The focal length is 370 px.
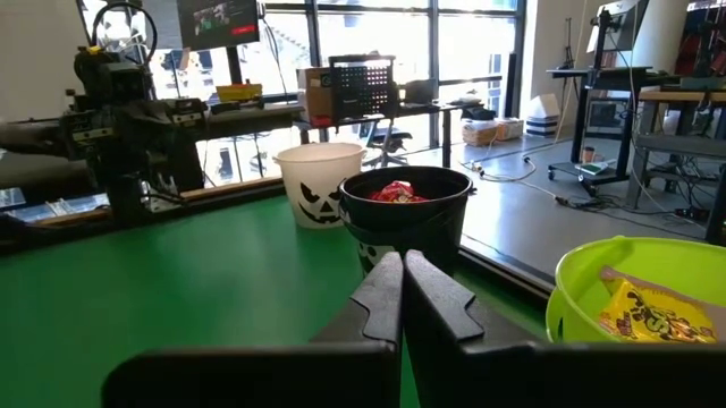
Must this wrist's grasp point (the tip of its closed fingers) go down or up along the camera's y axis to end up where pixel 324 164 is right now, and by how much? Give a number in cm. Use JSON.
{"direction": "up", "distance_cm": 7.9}

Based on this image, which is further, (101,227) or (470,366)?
(101,227)

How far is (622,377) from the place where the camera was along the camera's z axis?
0.035 metres

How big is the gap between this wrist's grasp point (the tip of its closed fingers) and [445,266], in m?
0.309

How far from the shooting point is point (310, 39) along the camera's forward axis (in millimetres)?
3655

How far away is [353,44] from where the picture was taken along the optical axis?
3.929m

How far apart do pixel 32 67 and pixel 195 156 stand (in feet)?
7.630

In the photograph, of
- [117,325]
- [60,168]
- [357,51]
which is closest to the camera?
[117,325]

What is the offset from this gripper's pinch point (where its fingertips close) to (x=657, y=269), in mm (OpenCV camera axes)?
(186, 25, 140)

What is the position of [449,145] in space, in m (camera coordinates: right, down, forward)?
(0.798, -0.593, 3.683)

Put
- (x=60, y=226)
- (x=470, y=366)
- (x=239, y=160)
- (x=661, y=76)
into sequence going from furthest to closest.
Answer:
(x=239, y=160) → (x=661, y=76) → (x=60, y=226) → (x=470, y=366)

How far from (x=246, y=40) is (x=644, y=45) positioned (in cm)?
515.8

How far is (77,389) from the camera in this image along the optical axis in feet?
1.000

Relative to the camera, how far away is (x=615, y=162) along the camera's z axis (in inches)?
129.53

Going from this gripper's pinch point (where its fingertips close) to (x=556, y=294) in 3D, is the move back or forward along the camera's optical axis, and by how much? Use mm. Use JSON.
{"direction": "forward", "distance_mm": 111}

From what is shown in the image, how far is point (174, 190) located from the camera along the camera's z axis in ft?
2.451

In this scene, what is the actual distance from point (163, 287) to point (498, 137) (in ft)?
16.780

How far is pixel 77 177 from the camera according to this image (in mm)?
838

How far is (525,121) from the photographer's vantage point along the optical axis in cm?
531.3

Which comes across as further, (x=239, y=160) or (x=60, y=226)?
(x=239, y=160)

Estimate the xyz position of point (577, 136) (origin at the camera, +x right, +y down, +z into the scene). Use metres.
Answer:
(2.008, -0.661, 3.536)

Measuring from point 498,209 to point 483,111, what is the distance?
2.338 metres

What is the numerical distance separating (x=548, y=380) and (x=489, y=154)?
480.2 cm

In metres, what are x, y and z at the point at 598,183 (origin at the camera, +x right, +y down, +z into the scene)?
(1.927, -0.185, 3.088)

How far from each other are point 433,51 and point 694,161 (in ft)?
9.244

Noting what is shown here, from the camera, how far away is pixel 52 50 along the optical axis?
2417 mm

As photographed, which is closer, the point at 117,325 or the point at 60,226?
the point at 117,325
